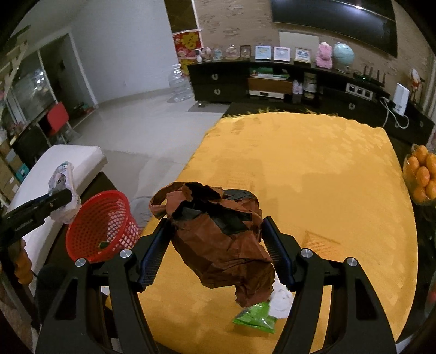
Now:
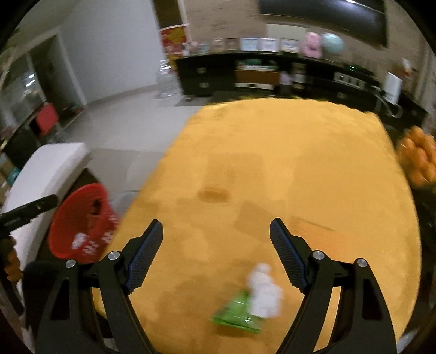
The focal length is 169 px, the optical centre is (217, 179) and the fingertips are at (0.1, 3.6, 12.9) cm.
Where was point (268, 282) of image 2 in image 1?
[284, 288]
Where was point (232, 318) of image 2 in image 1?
[249, 319]
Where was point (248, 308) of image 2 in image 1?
[264, 310]
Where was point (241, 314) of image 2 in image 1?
[258, 315]
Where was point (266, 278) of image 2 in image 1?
[282, 285]
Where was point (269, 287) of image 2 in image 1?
[285, 292]
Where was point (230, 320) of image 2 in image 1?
[247, 320]
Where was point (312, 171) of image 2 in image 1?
[321, 187]
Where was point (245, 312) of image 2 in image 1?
[261, 314]
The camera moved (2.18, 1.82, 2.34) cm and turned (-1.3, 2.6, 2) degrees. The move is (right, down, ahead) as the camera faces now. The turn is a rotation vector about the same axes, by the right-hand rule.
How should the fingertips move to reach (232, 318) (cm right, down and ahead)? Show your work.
Same point in image 1: (249, 319)
Lens distortion: too large to triangulate
Depth ≈ 13.7 cm
Right of the camera ≈ 1.7 cm
Down from the camera ≈ 15.4 cm
From the fingertips = (right, down, depth) - fingertips = (1.7, 15.4, 13.7) - (0.1, 3.6, 12.9) = (1.6, 11.8, 0.8) cm
Between the fingers? no
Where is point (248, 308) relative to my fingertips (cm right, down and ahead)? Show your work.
Same point in image 1: (264, 310)
Lens distortion: too large to triangulate
Depth ≈ 13.4 cm
Right of the camera ≈ 3.2 cm
Down from the camera ≈ 13.5 cm
From the fingertips = (right, down, depth) - fingertips = (3.2, 13.5, 13.4) - (0.1, 3.6, 12.9) = (3.1, 9.9, 0.5) cm
Between the fingers? no
